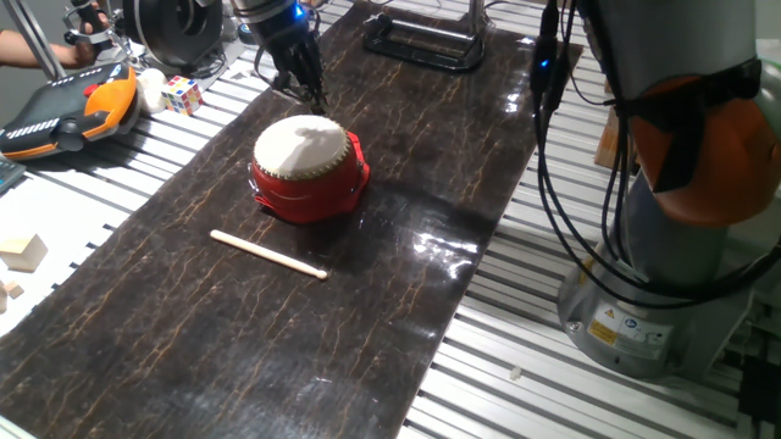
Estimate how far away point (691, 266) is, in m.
0.648
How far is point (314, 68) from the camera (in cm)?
80.2
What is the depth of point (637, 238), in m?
0.672
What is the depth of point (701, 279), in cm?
65.0
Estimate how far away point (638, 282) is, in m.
0.669
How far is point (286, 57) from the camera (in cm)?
74.7
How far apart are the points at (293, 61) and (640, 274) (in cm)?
52.1
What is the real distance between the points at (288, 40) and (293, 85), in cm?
6.0
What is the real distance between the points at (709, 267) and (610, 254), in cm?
10.7
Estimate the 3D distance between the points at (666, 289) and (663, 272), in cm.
2.1
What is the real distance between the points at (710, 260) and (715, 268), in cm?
1.2
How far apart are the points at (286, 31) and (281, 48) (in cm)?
2.4
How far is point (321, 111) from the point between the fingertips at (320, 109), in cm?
1.5
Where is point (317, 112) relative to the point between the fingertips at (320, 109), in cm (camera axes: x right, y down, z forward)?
-0.2, 0.9, -1.7
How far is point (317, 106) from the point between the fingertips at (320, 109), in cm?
1.9
